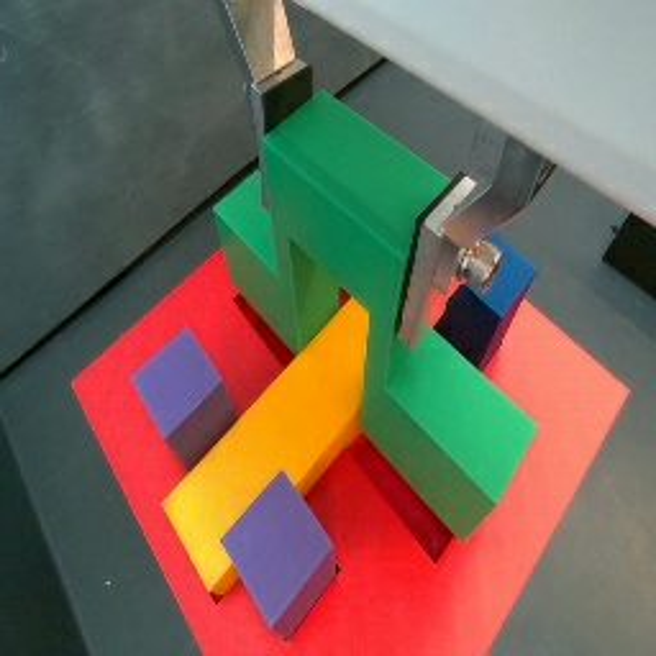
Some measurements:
| depth reading for the spot at (x=224, y=306) | 25.7 cm |
| depth of the spot at (x=155, y=449) | 22.0 cm |
| camera range to the spot at (x=162, y=44) | 33.5 cm |
| depth reading for the spot at (x=385, y=483) | 23.4 cm |
| farthest of the spot at (x=493, y=78) and the spot at (x=623, y=452) | the spot at (x=623, y=452) |
| distance from the spot at (x=162, y=44) to the spot at (x=623, y=452) | 41.7 cm |
| real distance the spot at (x=224, y=306) to the spot at (x=155, y=449) | 7.7 cm |
| 3D dist the spot at (x=493, y=78) to the spot at (x=42, y=452) | 32.6 cm |
